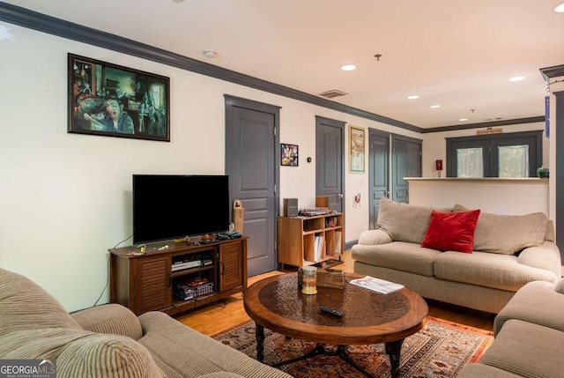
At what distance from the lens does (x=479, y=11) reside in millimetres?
2484

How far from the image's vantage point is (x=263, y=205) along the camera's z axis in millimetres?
4246

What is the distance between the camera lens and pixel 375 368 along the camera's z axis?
80.6 inches

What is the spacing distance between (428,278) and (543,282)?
34.7 inches

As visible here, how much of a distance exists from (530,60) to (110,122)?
13.9 ft

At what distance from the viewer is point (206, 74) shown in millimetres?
3588

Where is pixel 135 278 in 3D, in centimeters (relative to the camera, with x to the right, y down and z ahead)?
(-114, 70, 259)

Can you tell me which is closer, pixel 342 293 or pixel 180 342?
pixel 180 342

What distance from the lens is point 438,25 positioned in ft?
8.86

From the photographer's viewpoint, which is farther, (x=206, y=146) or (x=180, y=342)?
(x=206, y=146)

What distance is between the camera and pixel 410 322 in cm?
170

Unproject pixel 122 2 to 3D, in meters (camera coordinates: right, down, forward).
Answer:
(-1.11, -1.30, 2.33)

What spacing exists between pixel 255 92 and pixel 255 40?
3.75 ft

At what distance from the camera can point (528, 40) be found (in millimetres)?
3029

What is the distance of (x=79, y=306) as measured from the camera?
2.72 meters

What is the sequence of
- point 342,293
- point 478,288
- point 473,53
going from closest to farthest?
1. point 342,293
2. point 478,288
3. point 473,53

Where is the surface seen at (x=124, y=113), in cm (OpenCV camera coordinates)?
(-139, -67, 295)

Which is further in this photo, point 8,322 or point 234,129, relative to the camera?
point 234,129

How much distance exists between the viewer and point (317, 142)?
16.6ft

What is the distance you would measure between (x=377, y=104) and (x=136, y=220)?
14.0 feet

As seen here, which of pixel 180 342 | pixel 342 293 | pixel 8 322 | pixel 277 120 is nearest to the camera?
pixel 8 322

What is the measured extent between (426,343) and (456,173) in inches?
252

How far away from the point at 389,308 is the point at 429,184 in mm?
3329
